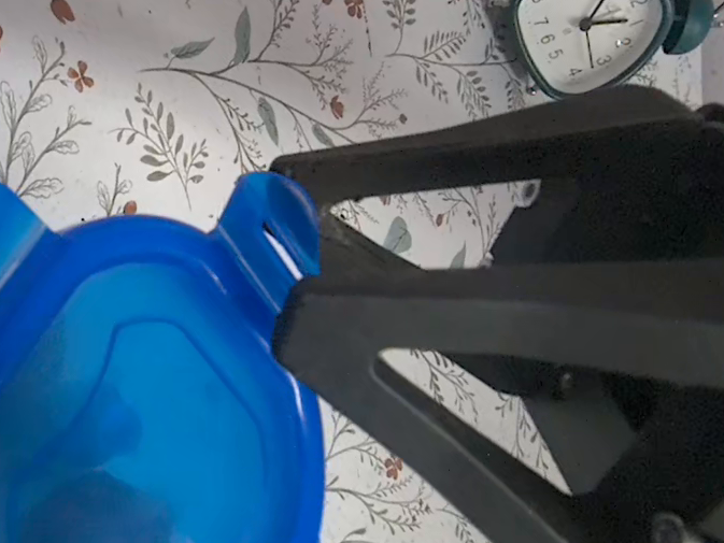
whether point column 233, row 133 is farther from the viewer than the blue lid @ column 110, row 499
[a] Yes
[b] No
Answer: a
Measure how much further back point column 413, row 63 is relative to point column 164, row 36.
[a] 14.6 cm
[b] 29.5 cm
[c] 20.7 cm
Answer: a
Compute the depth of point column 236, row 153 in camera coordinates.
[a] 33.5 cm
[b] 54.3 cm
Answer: a
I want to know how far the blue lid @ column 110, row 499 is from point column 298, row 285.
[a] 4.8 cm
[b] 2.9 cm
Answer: a
